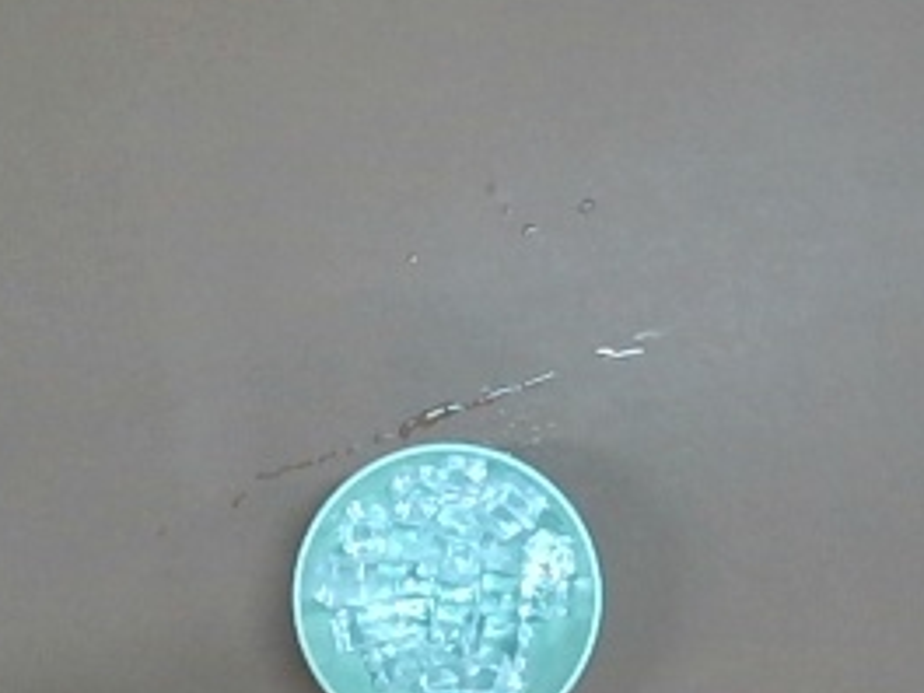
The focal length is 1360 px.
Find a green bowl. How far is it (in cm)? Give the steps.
Position in the image: (551, 656)
Edges: (292, 598), (600, 598)
Span in the image = 600 - 292 = 308 px
True span ≈ 13.6 cm
Depth = focal length * true span / span in the image = 1360 * 13.6 / 308 = 60.1 cm
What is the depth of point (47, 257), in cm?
63.0
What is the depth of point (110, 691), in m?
0.641
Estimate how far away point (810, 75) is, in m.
0.640
